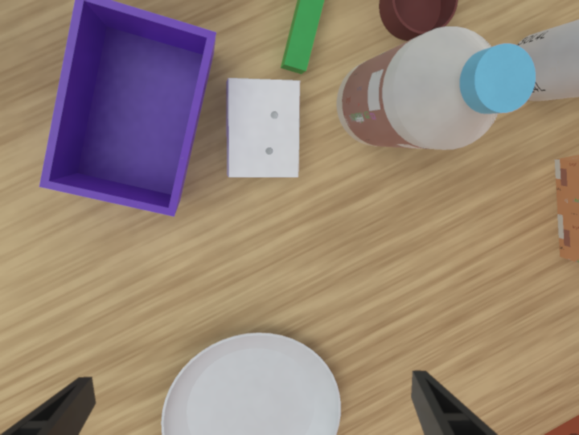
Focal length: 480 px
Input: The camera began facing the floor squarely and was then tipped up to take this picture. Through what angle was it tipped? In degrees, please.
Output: 14°
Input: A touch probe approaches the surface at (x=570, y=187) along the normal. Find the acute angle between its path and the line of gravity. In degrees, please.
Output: 90°
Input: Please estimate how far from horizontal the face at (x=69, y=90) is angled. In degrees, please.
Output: 89°
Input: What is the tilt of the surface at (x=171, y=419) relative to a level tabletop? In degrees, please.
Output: 38°
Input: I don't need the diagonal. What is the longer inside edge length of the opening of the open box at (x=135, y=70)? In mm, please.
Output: 103mm
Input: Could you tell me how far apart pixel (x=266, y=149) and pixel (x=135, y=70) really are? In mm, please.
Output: 107mm
